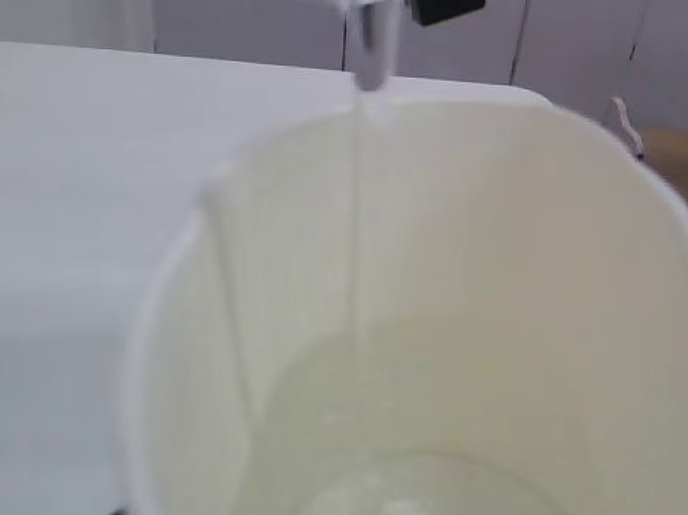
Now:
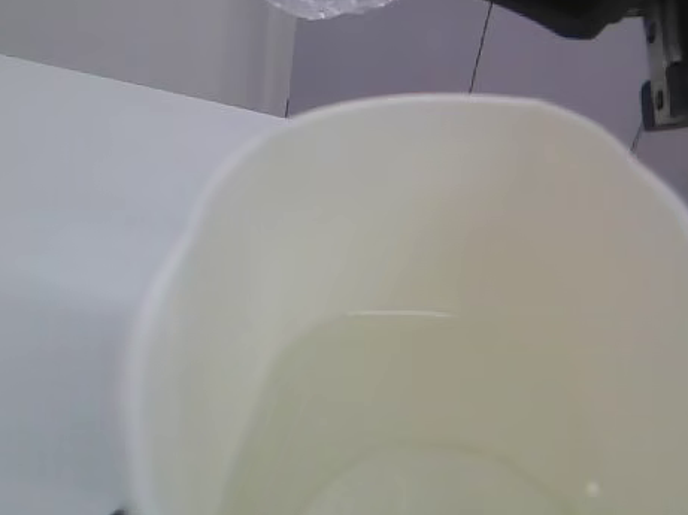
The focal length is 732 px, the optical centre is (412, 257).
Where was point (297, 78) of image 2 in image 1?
[161, 14]
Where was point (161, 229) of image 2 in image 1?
out of view
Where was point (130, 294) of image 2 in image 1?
out of view
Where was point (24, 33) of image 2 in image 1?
out of view
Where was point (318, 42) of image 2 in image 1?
out of view
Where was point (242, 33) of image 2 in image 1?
out of view
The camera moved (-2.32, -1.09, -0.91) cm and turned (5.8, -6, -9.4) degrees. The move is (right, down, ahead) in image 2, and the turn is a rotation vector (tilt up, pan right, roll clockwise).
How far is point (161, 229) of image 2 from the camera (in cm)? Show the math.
Match in image 1: out of view, so can't triangulate
Estimated depth ≈ 37.5 cm
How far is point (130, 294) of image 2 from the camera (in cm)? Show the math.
Match in image 1: out of view, so can't triangulate
Estimated depth ≈ 32.6 cm
